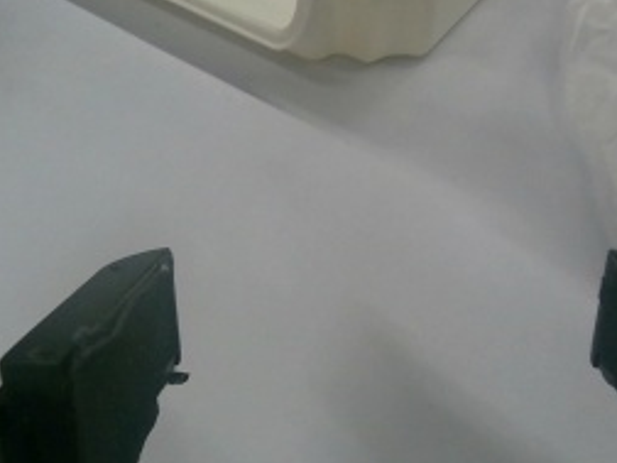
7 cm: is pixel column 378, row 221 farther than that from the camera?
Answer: Yes
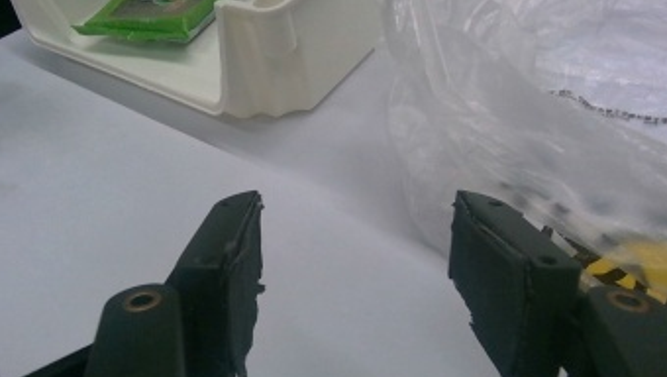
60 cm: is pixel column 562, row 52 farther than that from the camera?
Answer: No
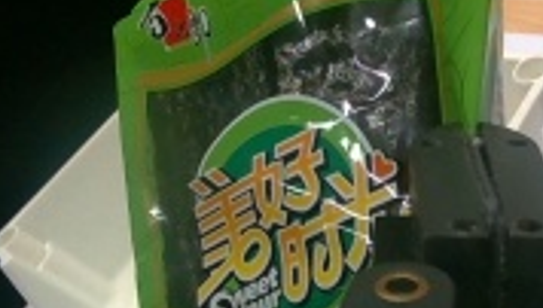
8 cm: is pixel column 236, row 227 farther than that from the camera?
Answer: Yes
